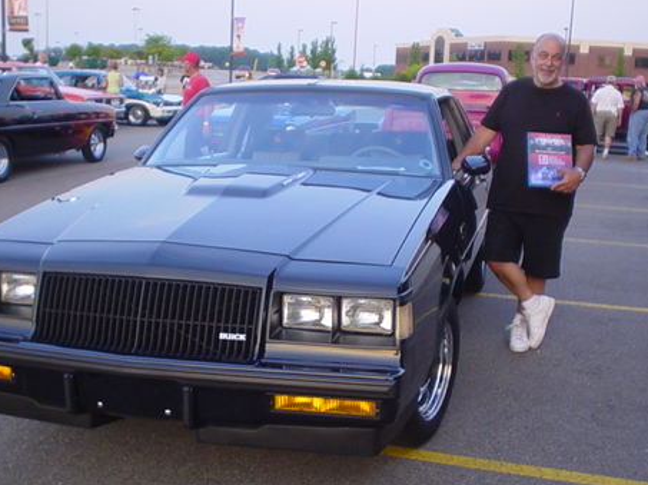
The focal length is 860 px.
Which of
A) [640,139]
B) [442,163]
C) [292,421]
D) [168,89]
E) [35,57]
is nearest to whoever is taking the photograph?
[292,421]

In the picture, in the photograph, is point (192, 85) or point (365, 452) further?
point (192, 85)

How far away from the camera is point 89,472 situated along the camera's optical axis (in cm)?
357

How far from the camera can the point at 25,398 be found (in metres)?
3.26

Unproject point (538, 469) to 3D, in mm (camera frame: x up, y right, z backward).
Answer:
(-1006, 950, -3775)

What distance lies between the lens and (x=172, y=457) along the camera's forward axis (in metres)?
3.74

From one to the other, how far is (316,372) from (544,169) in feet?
8.17

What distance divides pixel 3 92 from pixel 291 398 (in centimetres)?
1073

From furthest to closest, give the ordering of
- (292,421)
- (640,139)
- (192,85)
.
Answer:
(640,139)
(192,85)
(292,421)

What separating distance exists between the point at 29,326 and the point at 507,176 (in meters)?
2.95

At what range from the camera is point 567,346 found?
5.71m

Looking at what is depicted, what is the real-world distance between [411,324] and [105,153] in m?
14.2

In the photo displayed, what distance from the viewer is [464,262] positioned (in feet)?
16.0

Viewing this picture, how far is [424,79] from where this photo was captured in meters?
16.9

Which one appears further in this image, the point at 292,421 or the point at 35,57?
the point at 35,57

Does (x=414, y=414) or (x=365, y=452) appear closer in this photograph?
(x=365, y=452)

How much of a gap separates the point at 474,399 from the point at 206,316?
2.05 m

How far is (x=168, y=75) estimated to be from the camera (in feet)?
240

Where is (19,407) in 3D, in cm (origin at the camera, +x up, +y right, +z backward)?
(-63, -118, -328)

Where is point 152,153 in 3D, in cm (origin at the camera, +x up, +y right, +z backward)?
(51, -100, -501)

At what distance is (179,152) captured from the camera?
493 cm

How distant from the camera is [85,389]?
3135 mm

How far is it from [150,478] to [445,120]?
2.79 metres
